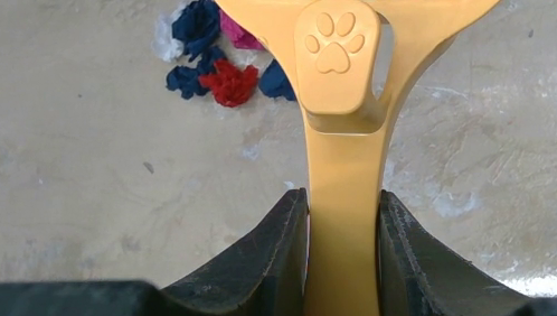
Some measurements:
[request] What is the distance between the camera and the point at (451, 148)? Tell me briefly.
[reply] Maybe 34.4 centimeters.
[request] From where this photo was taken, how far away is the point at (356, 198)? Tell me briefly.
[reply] About 11.7 centimeters.
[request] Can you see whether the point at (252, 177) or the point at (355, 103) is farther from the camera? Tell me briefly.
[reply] The point at (252, 177), by depth.
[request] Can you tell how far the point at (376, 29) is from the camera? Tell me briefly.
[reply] Depth: 9.7 centimeters.
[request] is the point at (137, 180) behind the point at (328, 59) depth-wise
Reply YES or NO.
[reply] YES.
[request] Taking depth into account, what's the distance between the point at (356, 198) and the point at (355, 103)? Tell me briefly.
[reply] Somewhere around 2.8 centimeters.
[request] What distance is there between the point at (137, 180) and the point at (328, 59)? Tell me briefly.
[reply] It comes to 41.6 centimeters.
